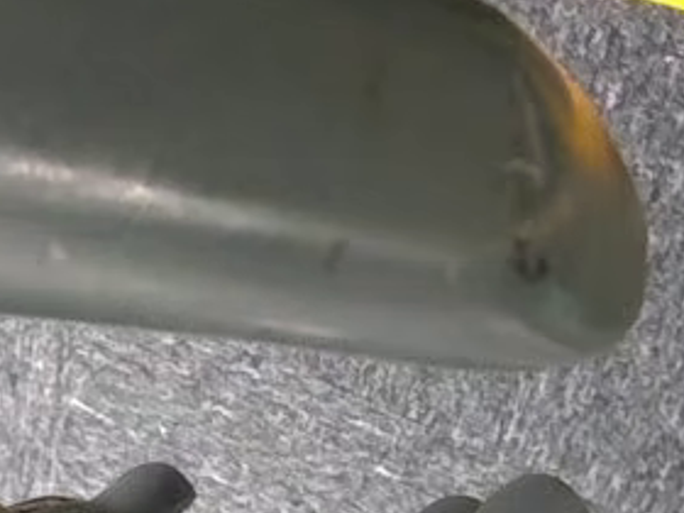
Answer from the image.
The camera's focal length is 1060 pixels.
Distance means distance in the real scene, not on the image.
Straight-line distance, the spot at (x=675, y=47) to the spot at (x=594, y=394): 20.9 cm.
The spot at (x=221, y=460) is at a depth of 81.1 cm.
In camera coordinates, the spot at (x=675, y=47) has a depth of 59.1 cm.
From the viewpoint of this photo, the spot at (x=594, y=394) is 65.8 cm away.
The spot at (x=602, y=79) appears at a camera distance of 61.3 cm.
